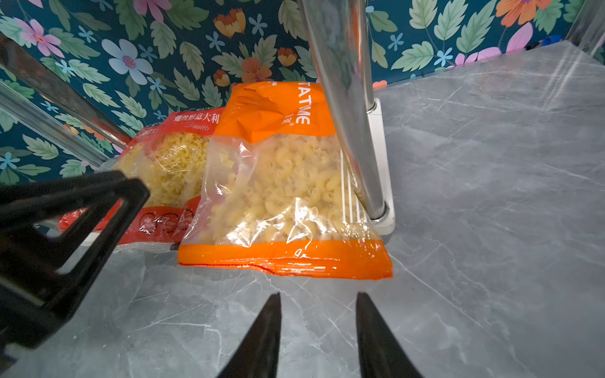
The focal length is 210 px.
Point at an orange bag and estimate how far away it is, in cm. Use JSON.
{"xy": [280, 219], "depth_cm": 18.5}
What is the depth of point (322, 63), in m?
0.10
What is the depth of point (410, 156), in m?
0.32
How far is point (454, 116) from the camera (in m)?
0.33
